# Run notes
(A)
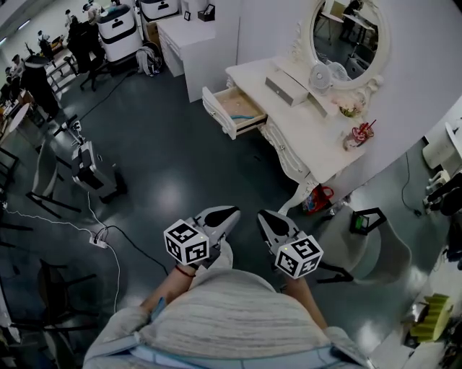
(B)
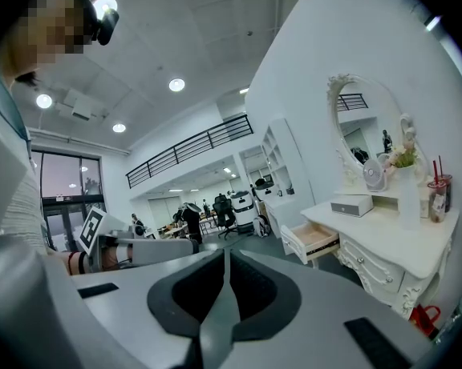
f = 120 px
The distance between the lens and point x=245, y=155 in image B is 4.53 metres.
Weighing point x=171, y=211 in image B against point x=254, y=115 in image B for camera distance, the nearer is point x=254, y=115 in image B.
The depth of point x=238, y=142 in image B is 3.96 metres.
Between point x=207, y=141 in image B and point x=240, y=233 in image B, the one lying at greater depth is point x=207, y=141 in image B.
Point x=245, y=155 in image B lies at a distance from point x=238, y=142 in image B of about 0.70 metres.
